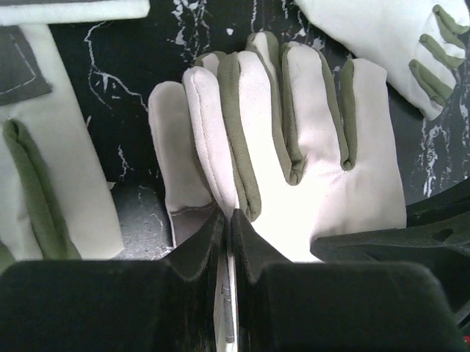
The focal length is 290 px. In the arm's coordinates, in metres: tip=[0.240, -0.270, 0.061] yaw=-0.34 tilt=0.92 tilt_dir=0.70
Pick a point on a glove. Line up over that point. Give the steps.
Glove: at (312, 174)
Spot straight below the gripper: (187, 199)
Gap right in the picture ≈ 0.056 m
Gap up in the picture ≈ 0.019 m
Picture right, in the arm's axes = (cos(yaw), sin(yaw)) = (cos(-0.34), sin(-0.34)) = (0.943, -0.333)
Picture up, in the arm's axes = (-sin(yaw), cos(yaw)) = (0.333, 0.943)
Move = gap right × picture right + gap up × picture up = 0.056 × (0.943, -0.333) + 0.019 × (0.333, 0.943) = (0.059, -0.001) m
New position = tip + move = (0.240, -0.270) + (0.059, -0.001) = (0.299, -0.271) m
Distance to move = √(0.059² + (-0.001)²) = 0.059 m
Lined up to begin with (within 0.02 m)? 0.059 ≥ 0.02, so no
